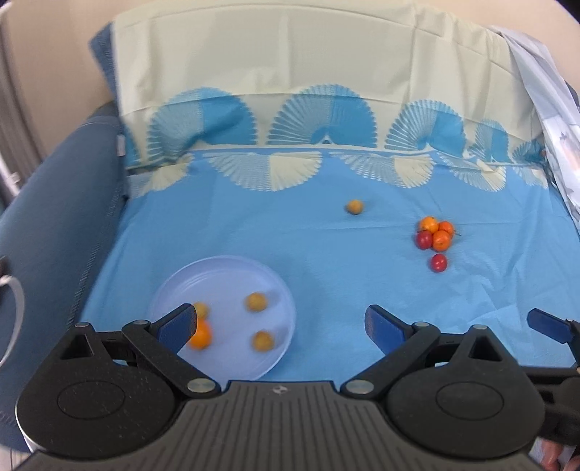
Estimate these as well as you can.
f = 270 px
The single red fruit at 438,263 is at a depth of 389 millimeters.
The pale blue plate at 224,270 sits 388 millimeters from the camera.
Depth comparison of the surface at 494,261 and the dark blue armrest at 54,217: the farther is the surface at 494,261.
